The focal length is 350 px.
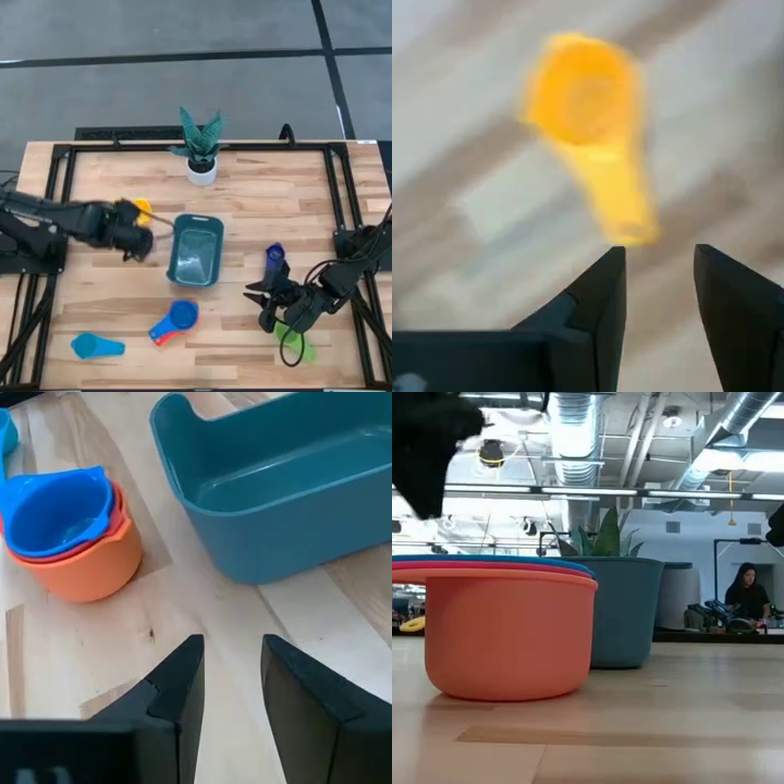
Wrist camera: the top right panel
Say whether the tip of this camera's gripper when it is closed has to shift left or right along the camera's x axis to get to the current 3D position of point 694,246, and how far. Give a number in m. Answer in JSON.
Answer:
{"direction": "right", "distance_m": 0.054}

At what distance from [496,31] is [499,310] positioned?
8.40 inches

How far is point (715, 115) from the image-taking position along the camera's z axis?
247mm

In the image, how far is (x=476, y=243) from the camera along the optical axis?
0.27 m

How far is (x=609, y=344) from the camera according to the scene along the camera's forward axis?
0.231 feet

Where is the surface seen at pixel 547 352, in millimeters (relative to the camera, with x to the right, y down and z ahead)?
(-4, 16, 36)

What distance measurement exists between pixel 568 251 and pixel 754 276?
0.19 meters

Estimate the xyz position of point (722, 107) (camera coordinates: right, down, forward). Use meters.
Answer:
(0.098, -0.064, 0.247)

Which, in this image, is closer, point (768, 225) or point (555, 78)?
point (768, 225)

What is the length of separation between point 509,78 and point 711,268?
0.24m

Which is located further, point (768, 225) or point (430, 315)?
point (430, 315)

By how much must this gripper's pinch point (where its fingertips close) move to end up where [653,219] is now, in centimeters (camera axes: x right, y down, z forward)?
(2.6, -0.3, 14.4)

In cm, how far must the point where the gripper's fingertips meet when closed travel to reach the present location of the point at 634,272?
14.9

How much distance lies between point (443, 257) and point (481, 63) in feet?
0.50

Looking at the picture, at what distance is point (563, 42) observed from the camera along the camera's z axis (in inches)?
10.71

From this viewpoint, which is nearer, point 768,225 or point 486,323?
point 768,225

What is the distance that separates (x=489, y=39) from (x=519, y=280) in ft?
0.61

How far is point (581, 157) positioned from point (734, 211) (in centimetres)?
11.7

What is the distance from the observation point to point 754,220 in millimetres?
238

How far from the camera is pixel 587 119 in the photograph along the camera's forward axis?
262 millimetres

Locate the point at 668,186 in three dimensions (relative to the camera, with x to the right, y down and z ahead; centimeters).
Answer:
(5.8, -0.7, 25.1)

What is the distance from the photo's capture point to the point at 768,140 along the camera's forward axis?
0.786ft

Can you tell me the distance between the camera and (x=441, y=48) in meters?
0.29

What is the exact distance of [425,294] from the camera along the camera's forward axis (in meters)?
0.28

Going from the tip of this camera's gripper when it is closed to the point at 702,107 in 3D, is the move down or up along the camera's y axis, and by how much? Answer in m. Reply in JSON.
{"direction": "up", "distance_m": 0.085}
